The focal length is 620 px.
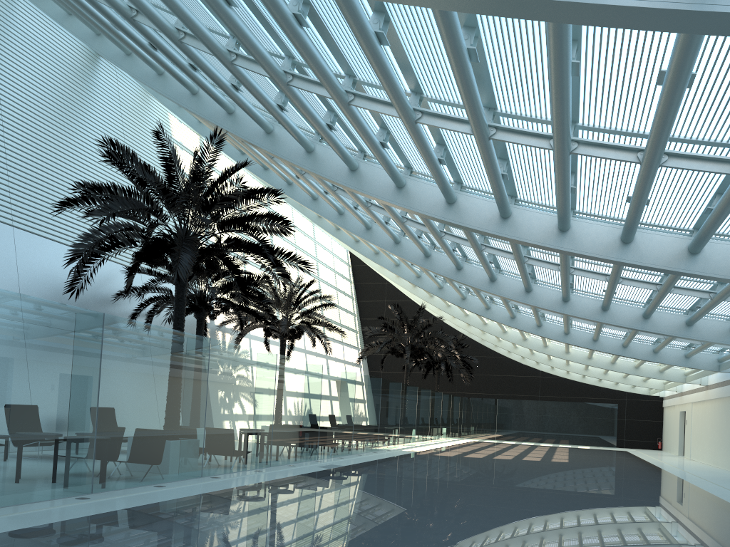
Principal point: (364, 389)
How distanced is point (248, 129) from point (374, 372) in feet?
104

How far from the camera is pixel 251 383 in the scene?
13.4 metres

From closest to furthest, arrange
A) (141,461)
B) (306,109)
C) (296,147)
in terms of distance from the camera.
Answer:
(306,109) → (141,461) → (296,147)

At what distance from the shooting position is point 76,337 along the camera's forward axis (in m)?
8.62

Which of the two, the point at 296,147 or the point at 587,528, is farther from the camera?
the point at 296,147

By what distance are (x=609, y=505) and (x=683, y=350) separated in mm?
11392

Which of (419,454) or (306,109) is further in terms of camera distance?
(419,454)

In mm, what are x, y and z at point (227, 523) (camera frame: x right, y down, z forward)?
(-1685, 1640, 7593)

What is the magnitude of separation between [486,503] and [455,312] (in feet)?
62.8

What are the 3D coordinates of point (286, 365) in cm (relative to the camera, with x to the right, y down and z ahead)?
(-189, -58, 1502)

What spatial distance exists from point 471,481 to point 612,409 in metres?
26.1

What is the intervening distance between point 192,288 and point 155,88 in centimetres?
697

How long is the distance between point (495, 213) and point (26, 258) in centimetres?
1250

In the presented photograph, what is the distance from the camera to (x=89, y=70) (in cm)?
2009

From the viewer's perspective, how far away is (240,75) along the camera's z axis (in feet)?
29.0

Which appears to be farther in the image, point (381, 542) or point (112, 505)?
point (112, 505)

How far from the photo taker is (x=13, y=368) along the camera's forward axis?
7669 mm

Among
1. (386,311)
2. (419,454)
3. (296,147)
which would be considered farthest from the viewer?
(386,311)

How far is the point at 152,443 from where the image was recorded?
1028cm

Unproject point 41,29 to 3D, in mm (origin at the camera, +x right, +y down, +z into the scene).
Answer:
(-9525, -10601, 18311)

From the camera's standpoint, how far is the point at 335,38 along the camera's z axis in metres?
7.05

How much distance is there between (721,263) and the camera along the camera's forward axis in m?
9.15

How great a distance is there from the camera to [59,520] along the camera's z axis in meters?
7.22
